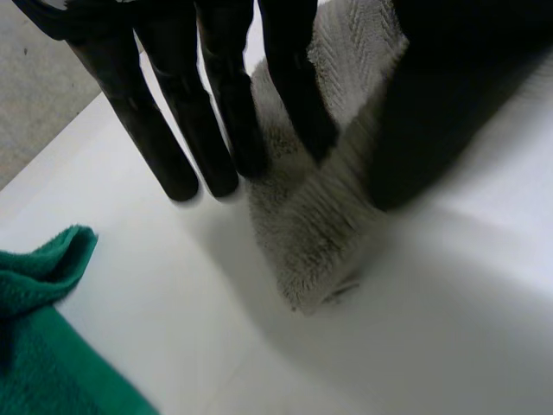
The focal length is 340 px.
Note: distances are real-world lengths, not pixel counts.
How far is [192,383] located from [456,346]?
0.102 m

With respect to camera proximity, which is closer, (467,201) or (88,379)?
(467,201)

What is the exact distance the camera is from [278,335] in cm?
13.4

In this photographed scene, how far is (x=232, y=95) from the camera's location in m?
0.131

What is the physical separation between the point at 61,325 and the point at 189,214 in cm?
10.2

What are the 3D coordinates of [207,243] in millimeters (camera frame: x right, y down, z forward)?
(-38, 18, 186)

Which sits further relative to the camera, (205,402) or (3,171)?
(3,171)

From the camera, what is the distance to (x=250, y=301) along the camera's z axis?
150 millimetres

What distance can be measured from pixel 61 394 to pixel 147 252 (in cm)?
8.2

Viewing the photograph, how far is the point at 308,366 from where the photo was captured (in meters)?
0.121

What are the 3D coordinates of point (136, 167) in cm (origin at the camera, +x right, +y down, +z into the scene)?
(-12.1, -3.7, 29.0)

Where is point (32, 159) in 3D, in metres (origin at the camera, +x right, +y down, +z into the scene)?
(-0.377, -0.078, 0.517)

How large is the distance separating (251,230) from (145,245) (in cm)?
8.1

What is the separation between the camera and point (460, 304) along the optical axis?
11.0cm

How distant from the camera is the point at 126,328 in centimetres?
17.8

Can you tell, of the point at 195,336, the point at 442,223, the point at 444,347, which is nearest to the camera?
the point at 444,347

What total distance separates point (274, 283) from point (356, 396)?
0.056 m

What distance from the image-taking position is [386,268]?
12.8 centimetres

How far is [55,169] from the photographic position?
1.366ft

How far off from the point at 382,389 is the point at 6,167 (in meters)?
0.605

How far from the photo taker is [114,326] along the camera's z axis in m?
0.184

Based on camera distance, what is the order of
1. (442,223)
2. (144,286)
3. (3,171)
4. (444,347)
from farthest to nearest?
(3,171), (144,286), (442,223), (444,347)

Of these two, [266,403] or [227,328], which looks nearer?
[266,403]
